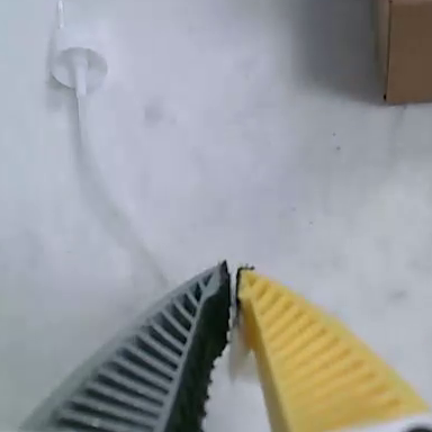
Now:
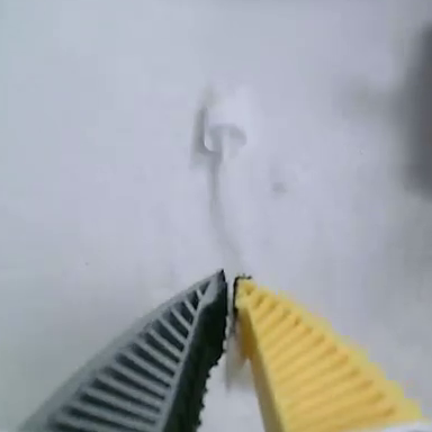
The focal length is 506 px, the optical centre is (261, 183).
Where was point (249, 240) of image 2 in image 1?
[124, 184]
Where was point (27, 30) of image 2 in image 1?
out of view
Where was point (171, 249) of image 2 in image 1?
[30, 211]
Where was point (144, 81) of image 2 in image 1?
out of view
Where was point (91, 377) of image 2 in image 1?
on the gripper
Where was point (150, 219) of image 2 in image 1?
[0, 181]
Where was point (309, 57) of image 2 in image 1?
out of view
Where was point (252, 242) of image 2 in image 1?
[128, 185]
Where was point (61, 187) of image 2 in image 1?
out of view
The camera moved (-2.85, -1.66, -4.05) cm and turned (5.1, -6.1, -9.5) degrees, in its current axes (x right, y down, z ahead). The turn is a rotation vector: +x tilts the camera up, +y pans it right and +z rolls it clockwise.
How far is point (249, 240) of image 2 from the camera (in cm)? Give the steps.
Same point in image 1: (124, 184)
Lens distortion: small
Without the rotation = (124, 184) rotated by (-5.1, 6.1, 9.5) degrees = (178, 211)
Shift in x = 178 - 249 = -71 px
Pixels from centre = 178 - 261 = -83 px
Depth = (focal length * move right - pixels from centre * move ahead) / shift = (506 * (-2.85) - (-83) * (-4.05)) / (-71) = (-1442.1 - 336.15) / (-71) = -1778.25 / (-71) = 25.0 cm
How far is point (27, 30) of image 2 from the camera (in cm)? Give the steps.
Same point in image 1: out of view, so can't triangulate
Depth ~ 37.4 cm
